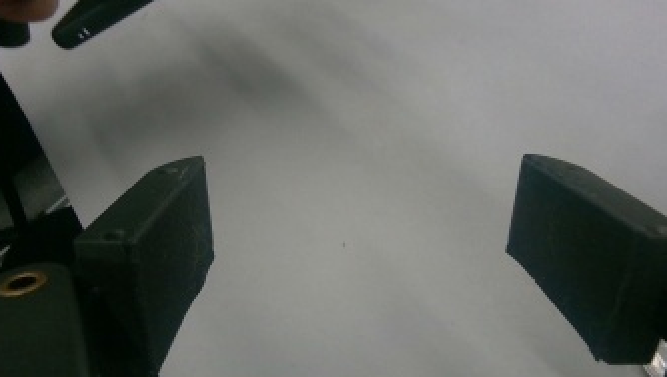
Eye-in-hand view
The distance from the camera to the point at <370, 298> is 20.1 cm.
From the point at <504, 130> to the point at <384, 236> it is 8.1 cm.
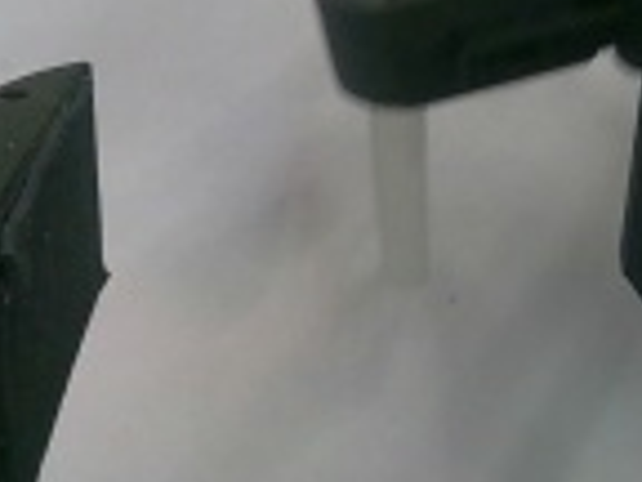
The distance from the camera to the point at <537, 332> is 28.8 cm.
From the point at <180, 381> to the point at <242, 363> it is 1.7 cm.
